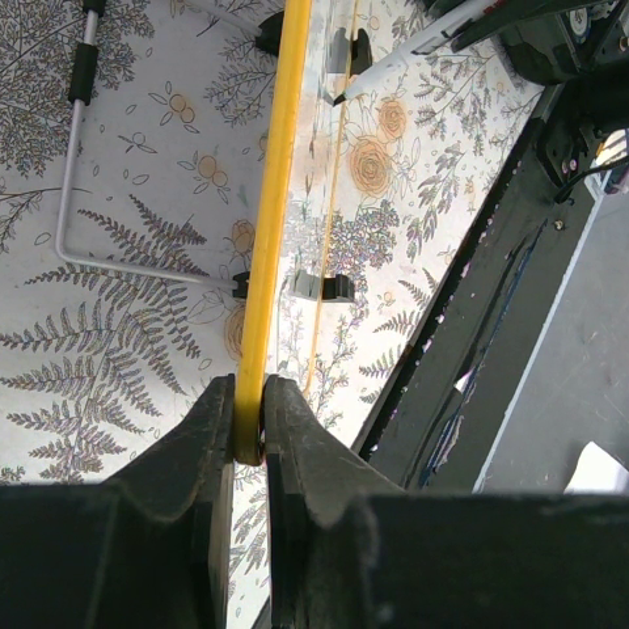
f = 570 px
Q: Left or right: where is the marker at pixel (422,45) relative to the jaws?
A: It's right for the marker at pixel (422,45).
Q: With 0.3m more along my pointing direction, would I still be short of the marker at pixel (422,45)? (Y/N)
A: N
